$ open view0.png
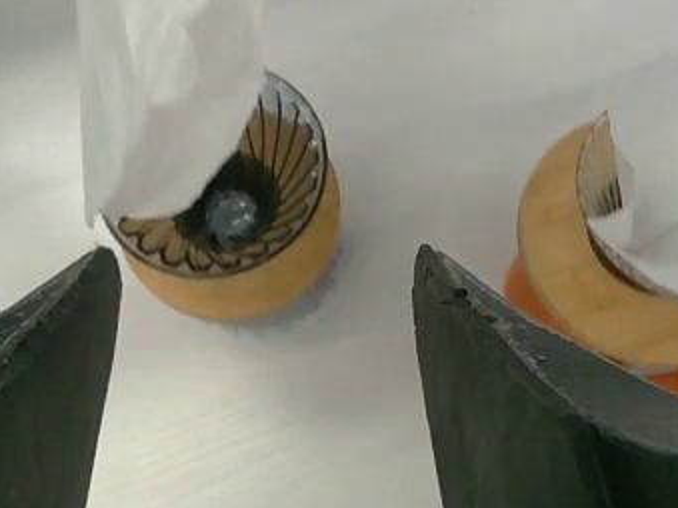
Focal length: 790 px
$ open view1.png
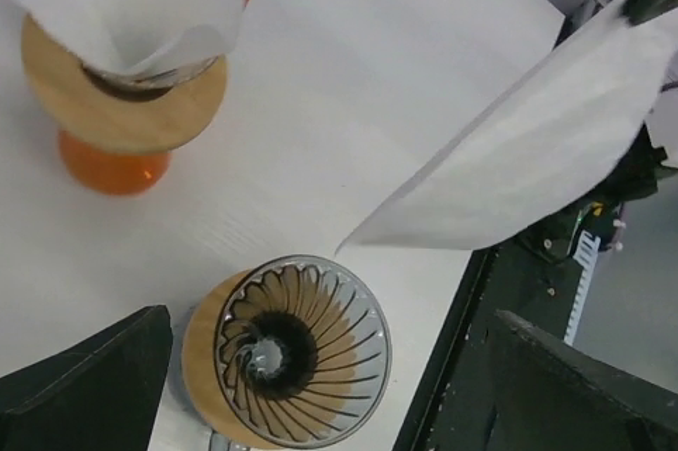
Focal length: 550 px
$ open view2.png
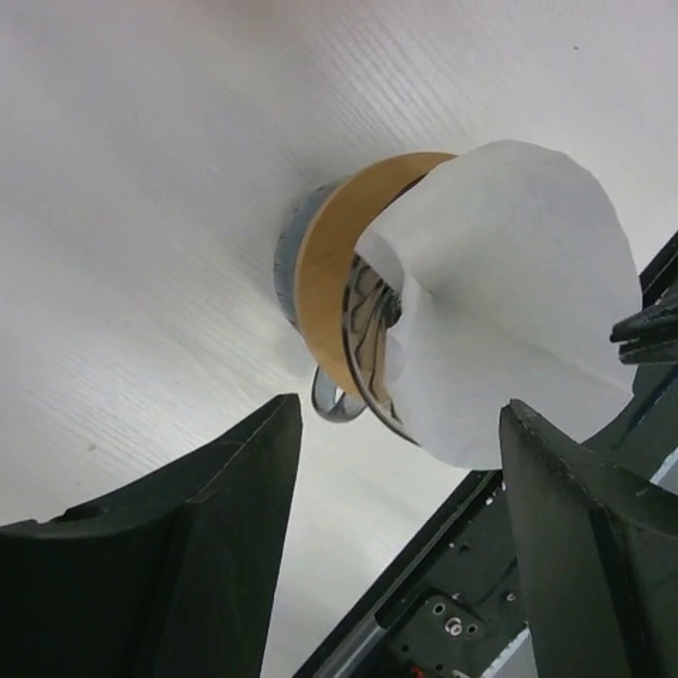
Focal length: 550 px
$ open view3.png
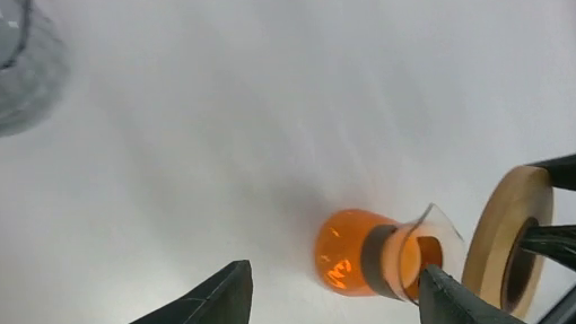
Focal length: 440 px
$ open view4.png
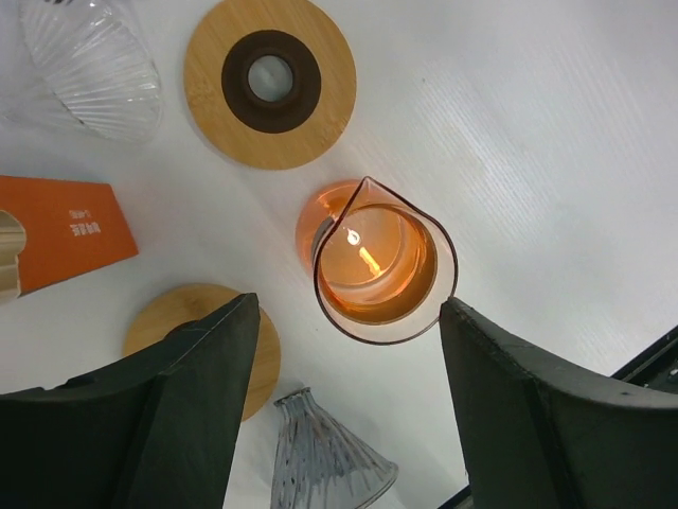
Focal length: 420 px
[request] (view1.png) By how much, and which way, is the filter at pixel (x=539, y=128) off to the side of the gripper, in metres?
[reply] 0.059 meters right.
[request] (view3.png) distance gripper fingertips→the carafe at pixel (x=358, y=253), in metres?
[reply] 0.242 meters.
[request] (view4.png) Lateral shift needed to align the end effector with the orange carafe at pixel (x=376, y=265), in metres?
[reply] 0.023 meters right.
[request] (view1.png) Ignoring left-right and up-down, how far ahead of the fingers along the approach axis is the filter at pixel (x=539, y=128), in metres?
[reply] 0.042 meters.
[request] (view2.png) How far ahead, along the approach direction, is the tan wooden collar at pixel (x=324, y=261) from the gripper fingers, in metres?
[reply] 0.092 meters.
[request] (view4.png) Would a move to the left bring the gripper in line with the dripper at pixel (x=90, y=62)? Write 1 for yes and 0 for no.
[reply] 1
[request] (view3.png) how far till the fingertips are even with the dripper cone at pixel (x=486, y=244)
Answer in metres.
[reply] 0.053 meters.
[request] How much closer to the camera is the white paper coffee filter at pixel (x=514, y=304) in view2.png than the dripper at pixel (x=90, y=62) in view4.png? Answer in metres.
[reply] 0.080 meters.
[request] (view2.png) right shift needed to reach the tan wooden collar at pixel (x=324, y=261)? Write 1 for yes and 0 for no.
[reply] 0
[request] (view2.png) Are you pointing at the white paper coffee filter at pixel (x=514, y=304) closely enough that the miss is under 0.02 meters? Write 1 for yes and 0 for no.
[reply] 0
